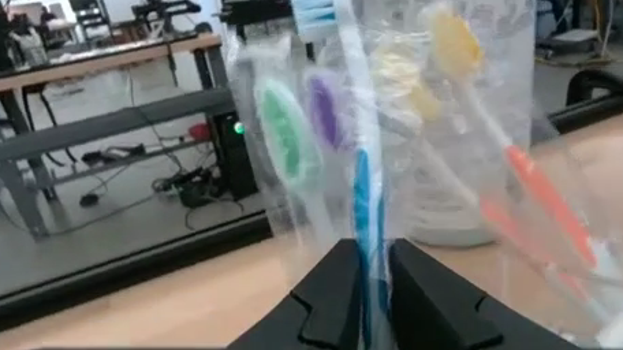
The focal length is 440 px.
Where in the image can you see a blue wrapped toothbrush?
[364,186]

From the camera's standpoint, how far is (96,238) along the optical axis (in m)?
2.363

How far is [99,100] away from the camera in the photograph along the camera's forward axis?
3180mm

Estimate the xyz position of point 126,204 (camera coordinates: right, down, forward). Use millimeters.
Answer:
(-1116, 178, 2718)

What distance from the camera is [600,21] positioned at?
12.786ft

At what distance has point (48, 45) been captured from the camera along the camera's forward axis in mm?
2721

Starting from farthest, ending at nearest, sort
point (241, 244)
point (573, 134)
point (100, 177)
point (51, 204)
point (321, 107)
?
point (100, 177) > point (51, 204) > point (573, 134) > point (241, 244) > point (321, 107)

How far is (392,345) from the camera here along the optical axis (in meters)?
0.098

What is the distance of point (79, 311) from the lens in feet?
1.037

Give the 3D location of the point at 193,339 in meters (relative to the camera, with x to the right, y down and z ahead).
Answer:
(-0.071, 0.099, 0.268)

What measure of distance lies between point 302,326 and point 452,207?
0.246 metres

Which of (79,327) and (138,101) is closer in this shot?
(79,327)

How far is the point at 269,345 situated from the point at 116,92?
3.496 meters

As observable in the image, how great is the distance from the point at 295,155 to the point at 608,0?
4777 millimetres

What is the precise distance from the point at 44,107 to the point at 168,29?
93.8 cm

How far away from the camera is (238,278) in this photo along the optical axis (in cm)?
32.1

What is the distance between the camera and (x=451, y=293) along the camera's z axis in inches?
2.93
